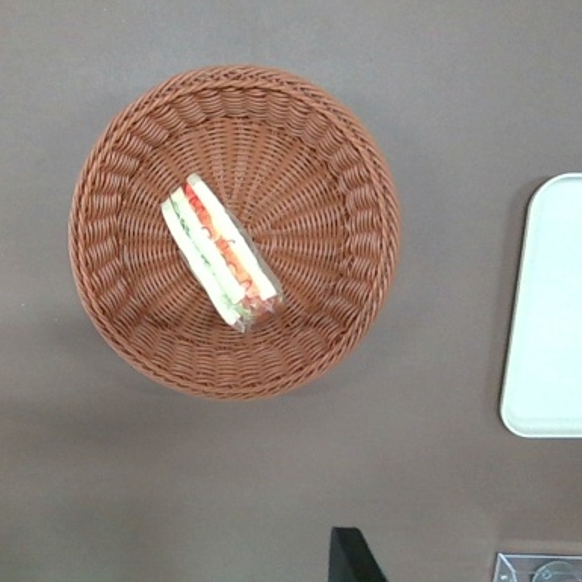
Check whether the round reddish-brown wicker basket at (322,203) sits less than 20 centimetres away from the jaw tips. (yes/no)
Answer: no
Operator question: how far should I jog the arm left/right and up/down to center on the sandwich? Report lengths in cm. Positive means right and up.
Answer: 2.6, 7.7
